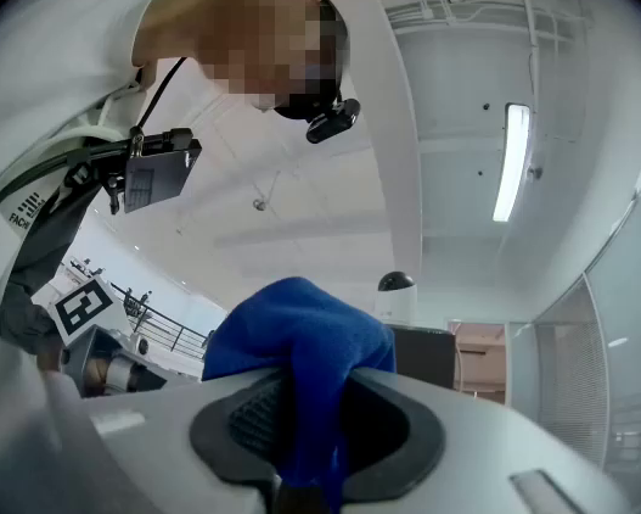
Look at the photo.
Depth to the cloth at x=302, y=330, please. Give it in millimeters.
84 mm
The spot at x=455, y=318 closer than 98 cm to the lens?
no
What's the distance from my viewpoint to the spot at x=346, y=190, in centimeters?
271.5 cm
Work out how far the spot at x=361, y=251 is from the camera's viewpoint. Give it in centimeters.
359.5 cm
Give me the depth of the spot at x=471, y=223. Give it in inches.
97.4 in
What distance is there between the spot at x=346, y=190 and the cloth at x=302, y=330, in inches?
112.6 in
